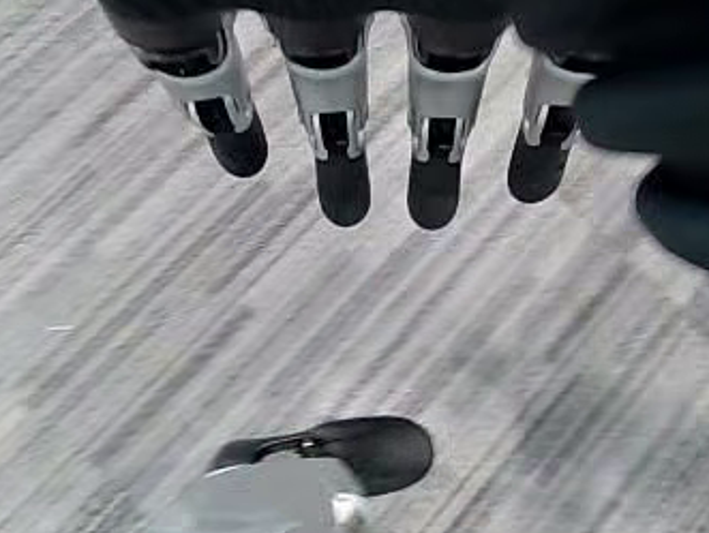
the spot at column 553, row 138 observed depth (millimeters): 144
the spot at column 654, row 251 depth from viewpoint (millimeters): 567
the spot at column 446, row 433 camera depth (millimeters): 512
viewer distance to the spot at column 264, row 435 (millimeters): 494
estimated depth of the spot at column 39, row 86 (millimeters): 533
